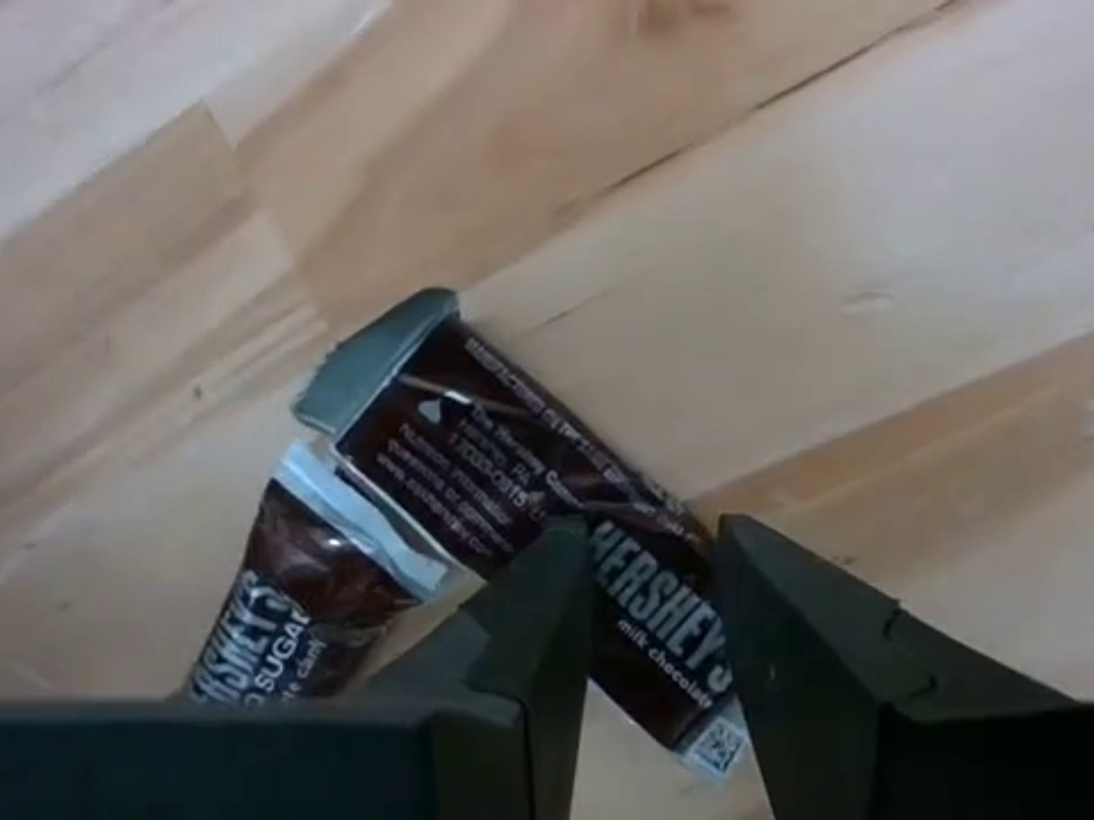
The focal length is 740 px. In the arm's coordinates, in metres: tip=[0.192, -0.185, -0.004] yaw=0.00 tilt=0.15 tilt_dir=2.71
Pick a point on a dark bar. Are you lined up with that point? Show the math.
Dark bar: at (539, 502)
Where the gripper would land: (658, 545)
Offset right in the picture ≈ -0.017 m
Offset up in the picture ≈ 0.007 m
Picture right, in the arm's axes = (cos(yaw), sin(yaw)) = (cos(0.00), sin(0.00)) = (1.000, 0.000)
Picture up, in the arm's axes = (-sin(yaw), cos(yaw)) = (0.000, 1.000)
Move = offset right × picture right + offset up × picture up = -0.017 × (1.000, 0.000) + 0.007 × (0.000, 1.000) = (-0.017, 0.007) m
Target = tip + move = (0.192, -0.185) + (-0.017, 0.007) = (0.175, -0.178) m
Length of the move = √((-0.017)² + 0.007²) = 0.018 m
Lined up (within 0.02 m)? 0.018 < 0.02, so yes
